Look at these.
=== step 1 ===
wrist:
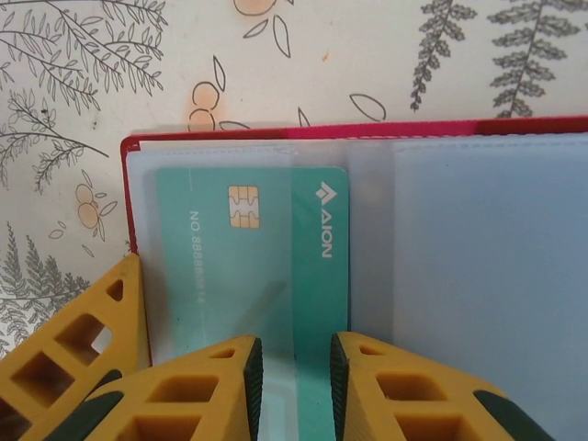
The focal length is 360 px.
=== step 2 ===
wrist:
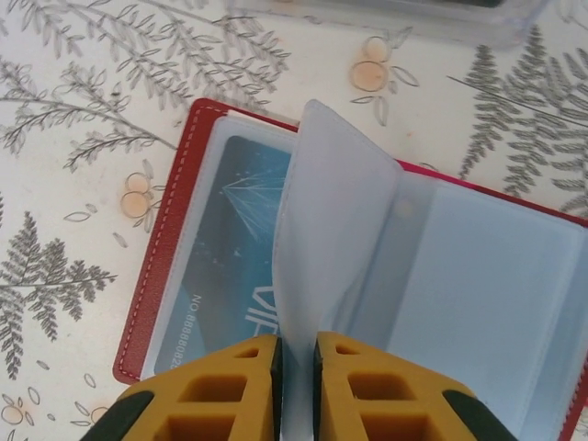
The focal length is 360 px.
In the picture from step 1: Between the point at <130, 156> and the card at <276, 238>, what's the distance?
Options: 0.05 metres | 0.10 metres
0.05 metres
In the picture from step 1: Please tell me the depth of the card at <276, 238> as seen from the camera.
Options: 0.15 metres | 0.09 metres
0.09 metres
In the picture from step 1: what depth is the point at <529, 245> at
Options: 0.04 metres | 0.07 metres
0.07 metres
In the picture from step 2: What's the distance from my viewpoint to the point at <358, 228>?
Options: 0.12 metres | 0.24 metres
0.12 metres
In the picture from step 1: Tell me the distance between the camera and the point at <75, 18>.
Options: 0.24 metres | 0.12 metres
0.12 metres
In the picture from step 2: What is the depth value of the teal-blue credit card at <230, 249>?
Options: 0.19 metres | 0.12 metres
0.12 metres
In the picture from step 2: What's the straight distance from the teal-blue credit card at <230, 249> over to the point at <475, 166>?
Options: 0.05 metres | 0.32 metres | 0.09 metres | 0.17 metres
0.09 metres
